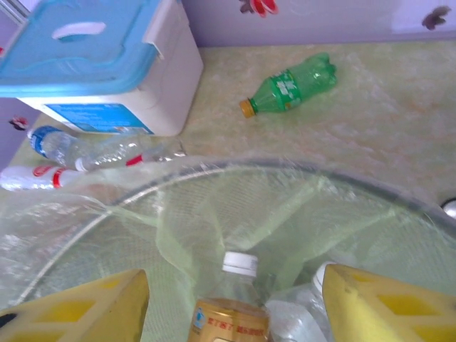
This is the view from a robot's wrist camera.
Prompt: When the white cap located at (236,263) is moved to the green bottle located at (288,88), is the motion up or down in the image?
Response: up

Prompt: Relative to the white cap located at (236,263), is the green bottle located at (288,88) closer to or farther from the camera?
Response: farther

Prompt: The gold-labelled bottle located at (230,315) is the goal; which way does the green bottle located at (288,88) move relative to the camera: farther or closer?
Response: closer

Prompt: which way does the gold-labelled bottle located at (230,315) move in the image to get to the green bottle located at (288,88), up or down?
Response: up

